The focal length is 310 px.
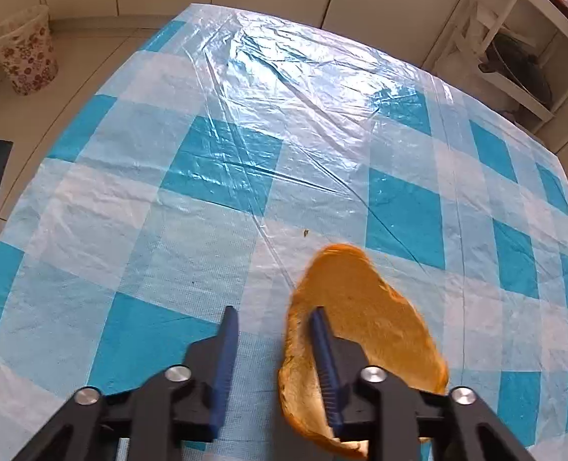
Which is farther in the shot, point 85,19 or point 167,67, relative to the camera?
point 85,19

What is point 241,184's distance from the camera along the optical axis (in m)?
0.158

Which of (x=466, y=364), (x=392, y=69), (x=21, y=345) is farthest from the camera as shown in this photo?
(x=392, y=69)

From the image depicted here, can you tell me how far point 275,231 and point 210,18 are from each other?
0.218 metres

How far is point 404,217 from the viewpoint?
173 mm

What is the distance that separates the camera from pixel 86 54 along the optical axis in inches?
30.85

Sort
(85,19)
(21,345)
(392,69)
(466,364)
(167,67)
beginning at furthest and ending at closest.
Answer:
(85,19)
(392,69)
(167,67)
(466,364)
(21,345)

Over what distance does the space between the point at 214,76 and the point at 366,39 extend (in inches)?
34.68

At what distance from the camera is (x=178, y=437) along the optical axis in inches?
2.35

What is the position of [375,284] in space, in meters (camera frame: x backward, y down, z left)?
(-0.128, 0.023, -0.040)

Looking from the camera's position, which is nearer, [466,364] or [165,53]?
[466,364]

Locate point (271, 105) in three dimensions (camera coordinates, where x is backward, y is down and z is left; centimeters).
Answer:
(-18.9, -8.2, 0.7)

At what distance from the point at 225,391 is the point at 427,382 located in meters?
0.092

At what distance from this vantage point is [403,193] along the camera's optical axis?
18.2 cm

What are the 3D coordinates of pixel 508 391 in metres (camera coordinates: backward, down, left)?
(-0.137, 0.101, -0.145)

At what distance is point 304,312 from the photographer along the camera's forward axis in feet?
0.393

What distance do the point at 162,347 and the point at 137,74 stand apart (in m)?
0.180

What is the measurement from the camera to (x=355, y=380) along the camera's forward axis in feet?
0.257

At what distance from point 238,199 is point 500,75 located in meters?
0.854

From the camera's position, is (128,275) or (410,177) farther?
(410,177)

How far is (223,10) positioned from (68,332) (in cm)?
29.4

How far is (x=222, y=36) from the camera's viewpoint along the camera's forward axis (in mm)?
216

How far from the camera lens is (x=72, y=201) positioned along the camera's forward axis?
0.429ft
